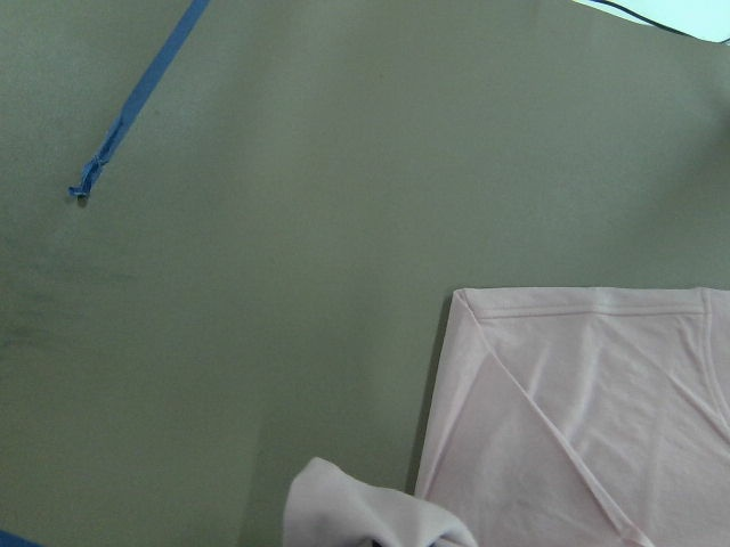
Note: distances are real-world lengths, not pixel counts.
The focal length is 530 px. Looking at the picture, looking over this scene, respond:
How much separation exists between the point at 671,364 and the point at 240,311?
0.218 m

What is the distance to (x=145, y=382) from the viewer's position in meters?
0.239

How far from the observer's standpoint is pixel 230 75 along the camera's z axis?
1.007ft

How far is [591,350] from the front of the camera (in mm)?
267

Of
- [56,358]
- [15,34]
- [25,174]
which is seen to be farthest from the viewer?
[15,34]

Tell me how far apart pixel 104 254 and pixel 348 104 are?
0.156m

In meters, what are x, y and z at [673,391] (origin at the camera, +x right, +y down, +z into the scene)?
(0.153, 0.057, 0.264)

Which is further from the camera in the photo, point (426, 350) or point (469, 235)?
point (469, 235)

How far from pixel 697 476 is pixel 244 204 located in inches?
10.15

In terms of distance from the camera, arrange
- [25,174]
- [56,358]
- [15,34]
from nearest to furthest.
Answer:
[56,358] → [25,174] → [15,34]

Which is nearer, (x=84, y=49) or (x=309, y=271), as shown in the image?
(x=309, y=271)

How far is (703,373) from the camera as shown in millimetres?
269

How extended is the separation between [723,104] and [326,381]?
0.311 meters

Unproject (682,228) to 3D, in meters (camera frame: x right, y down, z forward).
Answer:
(0.180, -0.027, 0.301)

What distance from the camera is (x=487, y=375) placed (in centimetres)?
25.5

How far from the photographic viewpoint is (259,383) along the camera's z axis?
244 mm

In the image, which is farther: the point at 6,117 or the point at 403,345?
the point at 6,117

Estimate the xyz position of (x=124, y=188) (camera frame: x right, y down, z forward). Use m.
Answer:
(-0.124, -0.045, 0.273)

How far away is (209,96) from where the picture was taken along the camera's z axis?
0.985ft

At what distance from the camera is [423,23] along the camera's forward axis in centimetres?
33.8

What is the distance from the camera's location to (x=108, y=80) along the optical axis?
0.973 ft

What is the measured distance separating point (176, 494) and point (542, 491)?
16.0 centimetres

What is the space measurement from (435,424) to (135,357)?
0.462 ft
